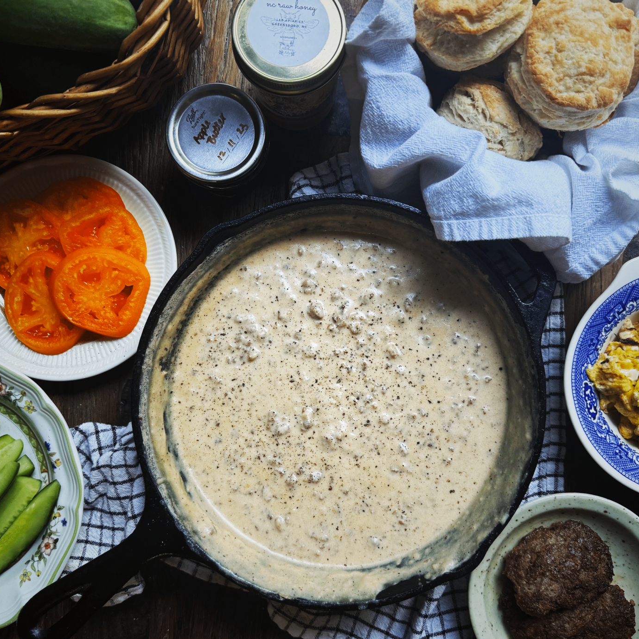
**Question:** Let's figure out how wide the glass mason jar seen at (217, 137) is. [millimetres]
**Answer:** Edge to edge, the glass mason jar seen at (217, 137) spans 71 millimeters.

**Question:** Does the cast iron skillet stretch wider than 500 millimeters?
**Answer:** no

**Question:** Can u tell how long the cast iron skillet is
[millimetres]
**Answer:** In real life, the cast iron skillet is about 416 millimeters long.

